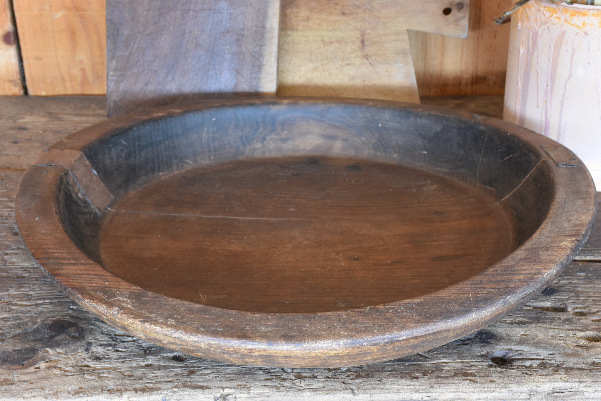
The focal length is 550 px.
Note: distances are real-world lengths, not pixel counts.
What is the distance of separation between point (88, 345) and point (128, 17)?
0.61 m

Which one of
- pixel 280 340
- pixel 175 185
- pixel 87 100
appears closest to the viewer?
pixel 280 340

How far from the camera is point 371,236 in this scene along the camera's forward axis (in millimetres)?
681

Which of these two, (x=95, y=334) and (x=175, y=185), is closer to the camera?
(x=95, y=334)

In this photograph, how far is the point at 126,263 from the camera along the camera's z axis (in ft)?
2.05

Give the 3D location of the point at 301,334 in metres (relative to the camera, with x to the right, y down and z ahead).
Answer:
(0.00, 0.10, 0.41)

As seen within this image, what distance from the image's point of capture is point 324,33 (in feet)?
3.41

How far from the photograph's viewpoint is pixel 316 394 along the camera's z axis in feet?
1.66

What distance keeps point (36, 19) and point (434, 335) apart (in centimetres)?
109

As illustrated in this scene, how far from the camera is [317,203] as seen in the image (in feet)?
2.51

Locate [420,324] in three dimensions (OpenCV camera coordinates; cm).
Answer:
(9, 9, 41)

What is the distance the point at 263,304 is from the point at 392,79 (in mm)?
627

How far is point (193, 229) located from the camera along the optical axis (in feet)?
2.29

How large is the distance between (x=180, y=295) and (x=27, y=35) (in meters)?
0.87

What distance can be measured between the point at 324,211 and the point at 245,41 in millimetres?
391

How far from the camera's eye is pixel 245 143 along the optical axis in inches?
35.9

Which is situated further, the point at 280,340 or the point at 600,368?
the point at 600,368

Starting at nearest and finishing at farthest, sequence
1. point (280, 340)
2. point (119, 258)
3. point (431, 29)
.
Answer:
point (280, 340)
point (119, 258)
point (431, 29)

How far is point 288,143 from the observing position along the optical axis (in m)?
0.92

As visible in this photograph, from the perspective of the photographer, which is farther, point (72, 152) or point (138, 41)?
point (138, 41)

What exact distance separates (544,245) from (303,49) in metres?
0.68

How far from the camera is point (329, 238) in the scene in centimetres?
68

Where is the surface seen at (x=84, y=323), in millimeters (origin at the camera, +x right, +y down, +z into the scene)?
(-230, 131, 591)
